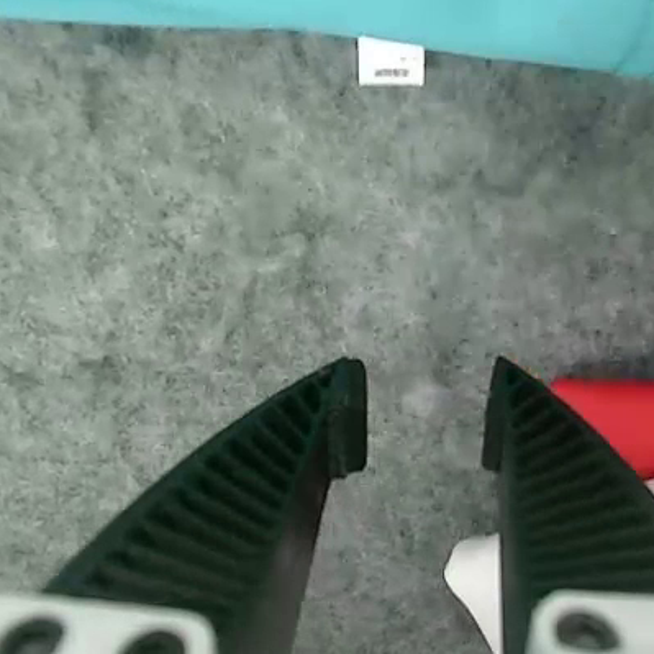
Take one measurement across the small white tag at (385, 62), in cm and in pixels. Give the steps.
Physical size ≈ 1.3 cm
Edges: (358, 62), (423, 62)
Apparent size = 423 − 358 = 65 px
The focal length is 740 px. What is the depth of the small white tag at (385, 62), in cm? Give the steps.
Distance from the camera = focal length × physical size ÷ apparent size = 740 × 1.3 ÷ 65 = 14.8 cm
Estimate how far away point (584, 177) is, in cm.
17.0
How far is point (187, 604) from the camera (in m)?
0.079
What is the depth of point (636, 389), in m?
0.175
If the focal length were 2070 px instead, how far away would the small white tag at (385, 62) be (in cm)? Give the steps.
Distance from the camera = focal length × physical size ÷ apparent size = 2070 × 1.3 ÷ 65 = 41.4 cm
